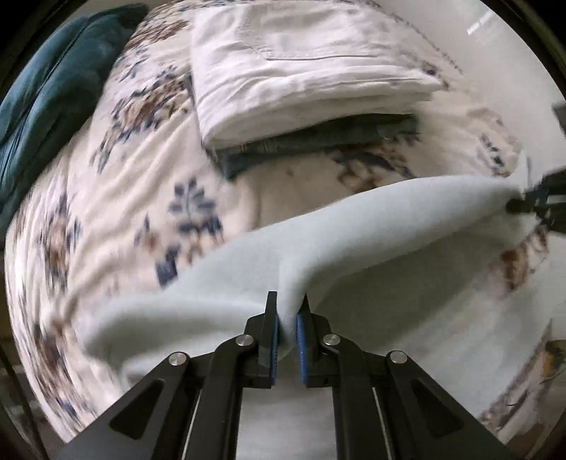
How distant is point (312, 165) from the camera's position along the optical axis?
0.883 feet

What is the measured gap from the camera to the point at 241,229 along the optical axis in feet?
0.832

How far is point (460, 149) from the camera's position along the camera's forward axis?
0.890 feet

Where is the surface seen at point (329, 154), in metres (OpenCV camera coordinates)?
(0.058, -0.118, 0.271)

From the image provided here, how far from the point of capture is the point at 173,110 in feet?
0.945

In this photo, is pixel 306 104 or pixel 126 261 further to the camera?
pixel 126 261

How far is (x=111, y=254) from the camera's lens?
24.7cm

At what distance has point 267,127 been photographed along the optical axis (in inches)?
7.92

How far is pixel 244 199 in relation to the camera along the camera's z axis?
262 millimetres

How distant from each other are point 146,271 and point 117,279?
0.198 ft

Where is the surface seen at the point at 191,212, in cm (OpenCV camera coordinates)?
(-12.2, -3.8, 25.9)

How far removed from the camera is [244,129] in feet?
0.645

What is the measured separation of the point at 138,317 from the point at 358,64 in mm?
356

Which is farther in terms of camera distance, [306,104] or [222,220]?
[222,220]

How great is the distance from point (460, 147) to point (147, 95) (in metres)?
0.622

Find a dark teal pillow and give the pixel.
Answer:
(46, 95)

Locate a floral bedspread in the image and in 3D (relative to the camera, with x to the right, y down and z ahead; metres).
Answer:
(117, 197), at (-0.267, -0.070, 0.262)

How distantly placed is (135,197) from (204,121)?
0.167 metres
